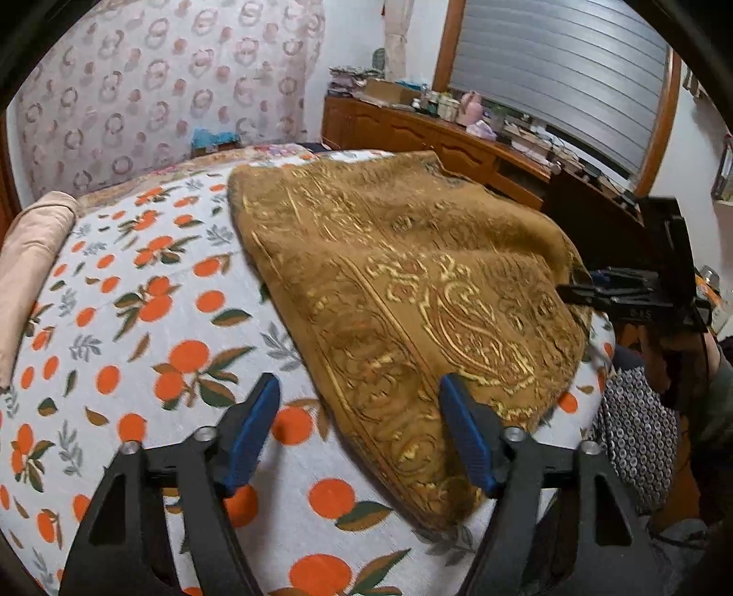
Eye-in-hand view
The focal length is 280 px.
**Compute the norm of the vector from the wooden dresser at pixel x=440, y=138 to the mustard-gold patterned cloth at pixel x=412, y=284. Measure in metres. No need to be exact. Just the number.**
1.42

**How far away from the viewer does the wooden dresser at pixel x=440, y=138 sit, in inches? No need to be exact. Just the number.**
48

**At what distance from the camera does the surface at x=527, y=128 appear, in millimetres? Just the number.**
1171

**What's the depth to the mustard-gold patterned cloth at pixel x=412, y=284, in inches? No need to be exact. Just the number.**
6

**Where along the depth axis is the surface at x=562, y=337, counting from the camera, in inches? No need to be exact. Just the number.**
7

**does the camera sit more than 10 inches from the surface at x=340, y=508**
Nope

